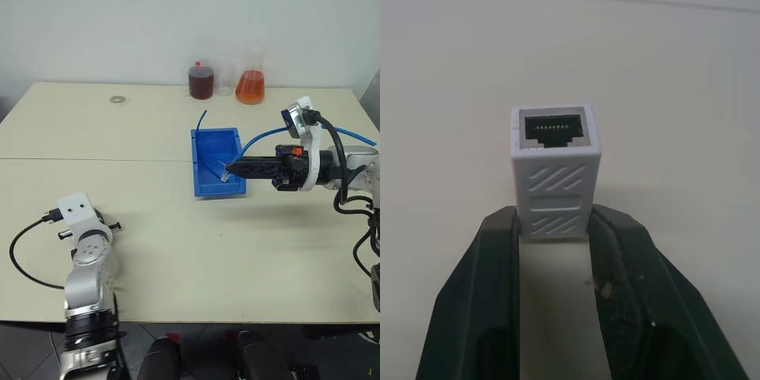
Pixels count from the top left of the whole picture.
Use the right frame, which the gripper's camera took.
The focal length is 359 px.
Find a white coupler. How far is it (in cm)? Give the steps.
Location: (552, 171)
Edge pixels: (513, 175), (597, 171)
Size in the image = √((597 − 513)² + (175 − 171)²) = 84 px
Physical size ≈ 2.0 cm
Distance = focal length × physical size / size in the image = 359 × 2.0 / 84 = 8.5 cm
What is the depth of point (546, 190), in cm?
8.8
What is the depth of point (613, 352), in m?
0.072
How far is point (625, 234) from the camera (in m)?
0.074
